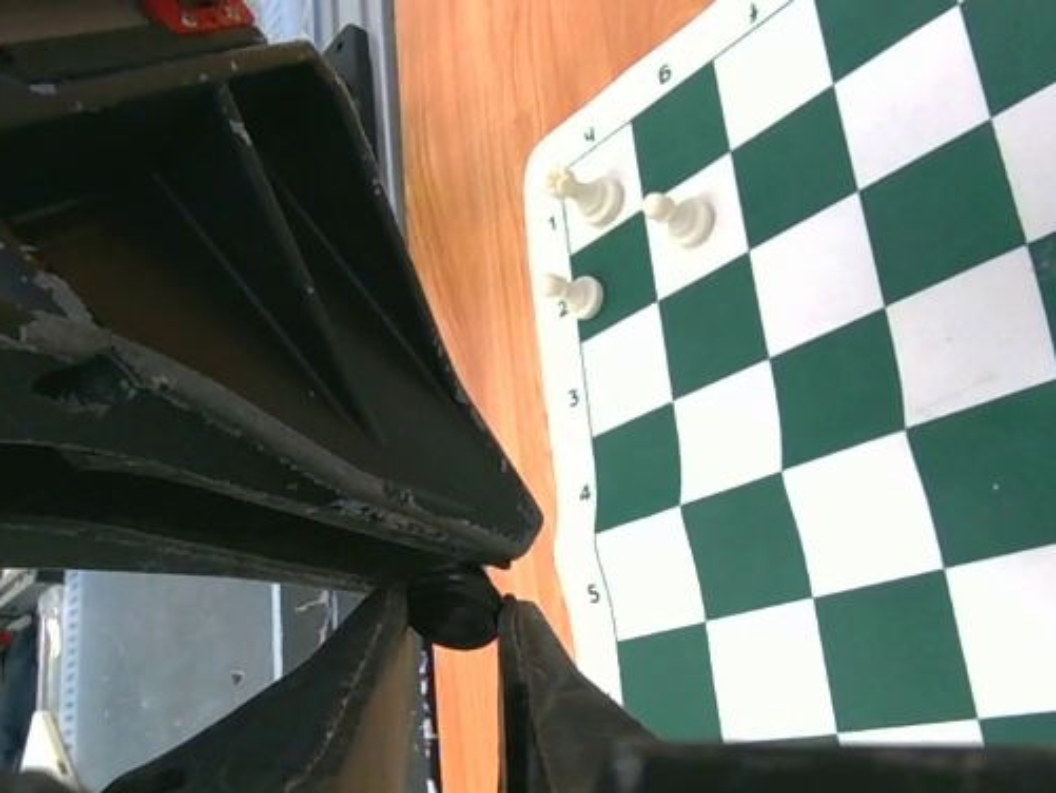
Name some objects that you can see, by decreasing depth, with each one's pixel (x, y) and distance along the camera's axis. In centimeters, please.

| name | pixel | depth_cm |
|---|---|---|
| white chess piece | [582, 296] | 33.0 |
| white chess piece | [599, 201] | 32.9 |
| white chess piece | [690, 222] | 29.5 |

